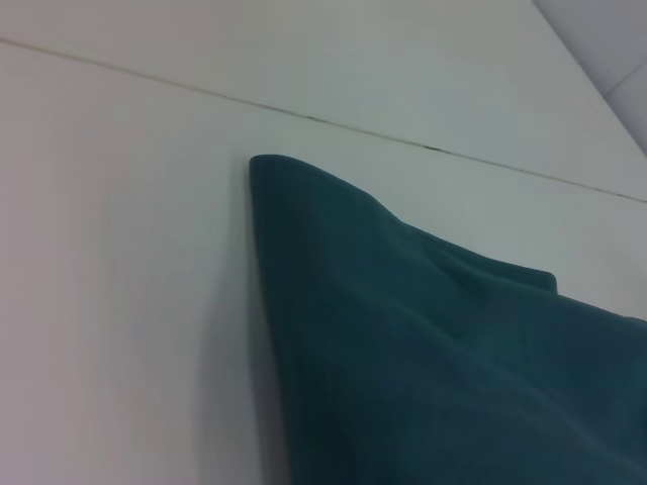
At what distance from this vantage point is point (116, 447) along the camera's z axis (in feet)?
0.64

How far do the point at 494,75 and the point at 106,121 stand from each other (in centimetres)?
46.8

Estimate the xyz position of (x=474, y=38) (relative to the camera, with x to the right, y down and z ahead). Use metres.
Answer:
(0.170, -0.225, 0.670)

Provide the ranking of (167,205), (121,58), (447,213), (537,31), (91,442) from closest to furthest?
1. (91,442)
2. (167,205)
3. (121,58)
4. (447,213)
5. (537,31)

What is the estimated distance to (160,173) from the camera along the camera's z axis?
0.912 feet

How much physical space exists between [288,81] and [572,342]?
0.23 m

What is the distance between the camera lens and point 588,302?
0.45 m

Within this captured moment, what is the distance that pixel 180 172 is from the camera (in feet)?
0.94

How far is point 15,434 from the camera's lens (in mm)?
180

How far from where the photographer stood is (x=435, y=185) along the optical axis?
42.2cm

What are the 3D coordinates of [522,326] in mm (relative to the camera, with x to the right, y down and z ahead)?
(106, 42, 321)

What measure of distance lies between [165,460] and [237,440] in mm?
28

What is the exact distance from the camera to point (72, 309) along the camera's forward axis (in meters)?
0.21

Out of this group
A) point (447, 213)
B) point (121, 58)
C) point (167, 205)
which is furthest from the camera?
point (447, 213)

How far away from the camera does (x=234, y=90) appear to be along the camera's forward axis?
1.151 ft

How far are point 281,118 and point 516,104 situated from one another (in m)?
0.35

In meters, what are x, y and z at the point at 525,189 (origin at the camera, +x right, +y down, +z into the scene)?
(0.171, -0.047, 0.508)

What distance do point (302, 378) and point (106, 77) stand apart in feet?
0.56

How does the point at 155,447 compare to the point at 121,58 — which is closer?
the point at 155,447

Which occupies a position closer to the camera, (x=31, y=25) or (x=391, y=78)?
(x=31, y=25)

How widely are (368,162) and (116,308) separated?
21.0 cm

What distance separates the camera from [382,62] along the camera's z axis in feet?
1.62

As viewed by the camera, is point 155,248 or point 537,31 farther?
point 537,31
